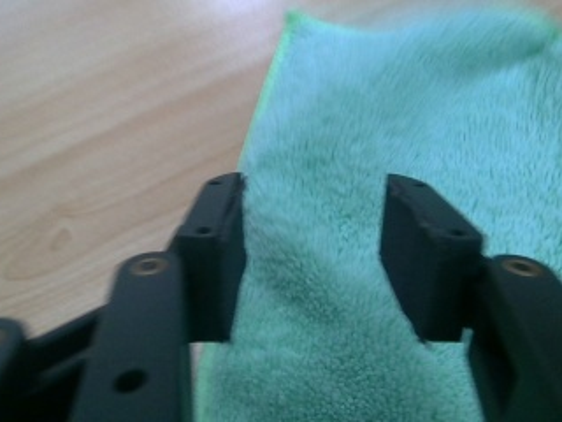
distance the surface at 67,30 and the surface at 123,171
Give it in cm.
9.0 cm
Depth reading at the surface at 443,356? Give it in cm.
10.8 cm
Less than 30 cm between the lens and the surface at 343,148? True or false?
true
Which object has the greater depth, the surface at 331,370 or the surface at 30,16?
the surface at 30,16
I need to know: is the surface at 67,30 nearer the camera than the surface at 30,299 is? True or false?
false
